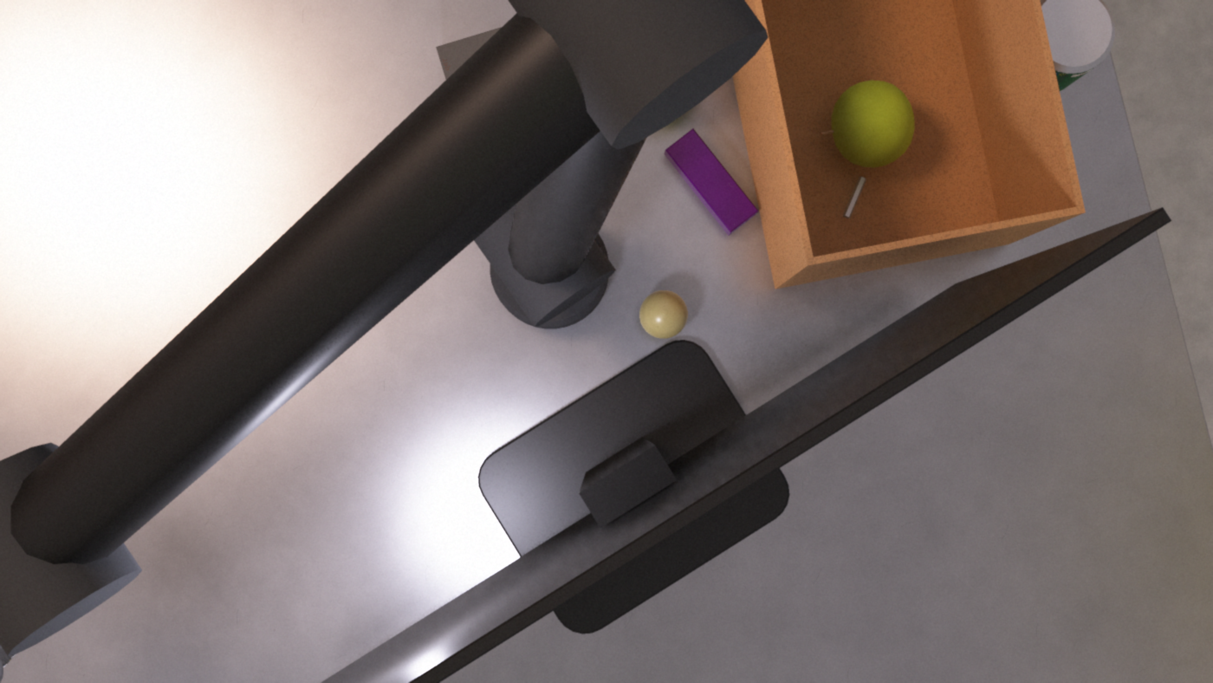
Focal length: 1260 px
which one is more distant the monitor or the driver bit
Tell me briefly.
the driver bit

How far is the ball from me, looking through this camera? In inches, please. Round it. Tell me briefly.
40 in, roughly.

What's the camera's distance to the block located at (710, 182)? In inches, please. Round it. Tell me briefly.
41 in, roughly.

